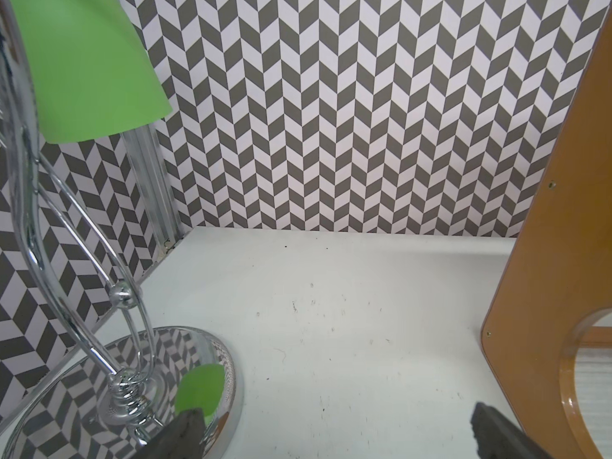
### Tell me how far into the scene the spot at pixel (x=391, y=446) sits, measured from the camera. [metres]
0.195 m

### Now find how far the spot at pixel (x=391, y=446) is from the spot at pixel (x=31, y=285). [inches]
13.9 in

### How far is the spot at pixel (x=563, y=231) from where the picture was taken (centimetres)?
17.5 cm

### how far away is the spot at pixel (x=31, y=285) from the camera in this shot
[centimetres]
28.4 cm

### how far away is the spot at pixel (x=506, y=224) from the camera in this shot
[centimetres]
46.6 cm

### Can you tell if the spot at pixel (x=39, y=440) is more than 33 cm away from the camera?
No

